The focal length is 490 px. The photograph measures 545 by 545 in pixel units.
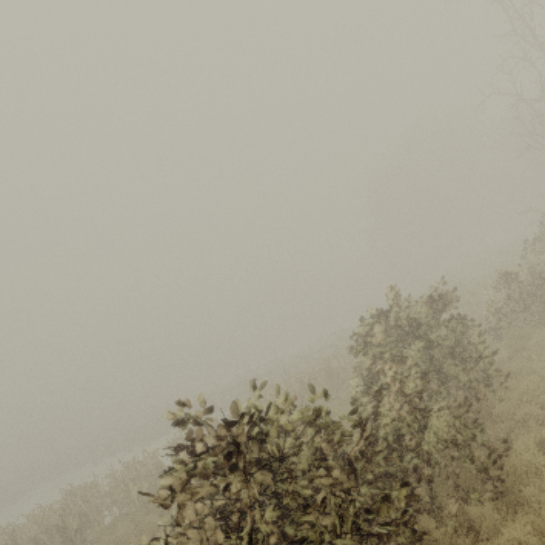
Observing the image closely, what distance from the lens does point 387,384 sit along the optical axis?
8245mm

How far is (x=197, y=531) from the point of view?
5.35 metres

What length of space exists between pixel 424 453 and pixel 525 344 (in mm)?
7681

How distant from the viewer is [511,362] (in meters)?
13.0

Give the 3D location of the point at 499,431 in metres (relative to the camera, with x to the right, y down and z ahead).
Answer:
(4.56, 3.18, 9.06)

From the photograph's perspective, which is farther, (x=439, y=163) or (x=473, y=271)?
(x=439, y=163)

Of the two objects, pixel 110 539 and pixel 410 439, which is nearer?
pixel 410 439

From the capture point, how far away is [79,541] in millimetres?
16955

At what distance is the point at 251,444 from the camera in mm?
4553

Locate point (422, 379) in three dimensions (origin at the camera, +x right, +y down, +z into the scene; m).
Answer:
(2.62, 1.87, 8.11)

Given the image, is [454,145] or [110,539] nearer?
[110,539]

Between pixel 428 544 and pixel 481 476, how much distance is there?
1945mm

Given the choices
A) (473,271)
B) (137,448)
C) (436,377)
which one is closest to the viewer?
(436,377)

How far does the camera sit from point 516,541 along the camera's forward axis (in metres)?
5.45

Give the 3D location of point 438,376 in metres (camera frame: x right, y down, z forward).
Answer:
(3.65, 2.29, 10.22)

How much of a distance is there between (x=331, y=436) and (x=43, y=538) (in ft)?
53.5

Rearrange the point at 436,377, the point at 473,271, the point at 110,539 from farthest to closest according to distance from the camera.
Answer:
the point at 473,271
the point at 110,539
the point at 436,377
